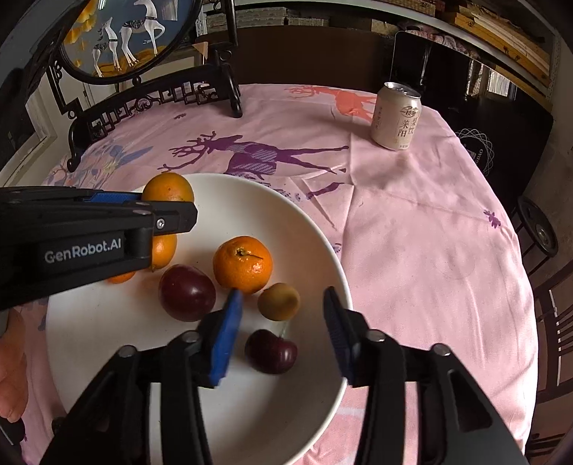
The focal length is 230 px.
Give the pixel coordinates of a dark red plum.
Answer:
(187, 292)

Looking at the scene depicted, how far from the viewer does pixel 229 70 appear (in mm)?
329

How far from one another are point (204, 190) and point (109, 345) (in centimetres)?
16.4

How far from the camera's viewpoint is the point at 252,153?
0.268 m

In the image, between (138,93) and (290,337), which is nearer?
(290,337)

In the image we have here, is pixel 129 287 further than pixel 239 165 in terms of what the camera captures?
No

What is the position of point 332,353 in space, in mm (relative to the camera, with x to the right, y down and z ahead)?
(27, 70, 116)

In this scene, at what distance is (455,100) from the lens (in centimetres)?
147.1

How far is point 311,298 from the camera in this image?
0.146m

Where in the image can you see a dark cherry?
(271, 351)

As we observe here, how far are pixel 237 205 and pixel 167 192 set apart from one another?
7.7cm

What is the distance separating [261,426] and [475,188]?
1.157 feet

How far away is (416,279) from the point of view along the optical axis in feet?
0.551

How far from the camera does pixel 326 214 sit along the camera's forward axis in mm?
207

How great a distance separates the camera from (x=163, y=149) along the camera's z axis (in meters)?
0.290

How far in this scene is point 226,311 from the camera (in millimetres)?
95

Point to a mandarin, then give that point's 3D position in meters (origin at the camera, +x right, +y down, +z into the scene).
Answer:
(243, 264), at (-0.027, 0.020, 0.139)

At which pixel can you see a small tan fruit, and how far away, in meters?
(279, 301), 0.138 meters

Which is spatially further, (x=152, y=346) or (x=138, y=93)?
(x=138, y=93)

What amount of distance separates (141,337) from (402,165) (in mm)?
329

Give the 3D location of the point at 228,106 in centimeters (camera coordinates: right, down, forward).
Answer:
(-11.1, -24.3, 38.1)
